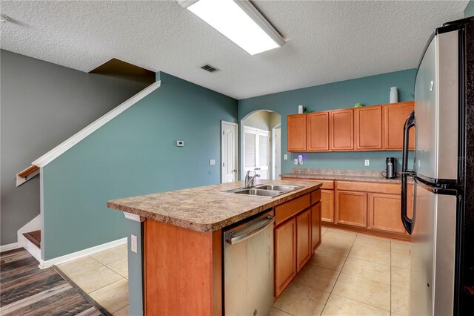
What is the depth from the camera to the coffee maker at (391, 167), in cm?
370.5
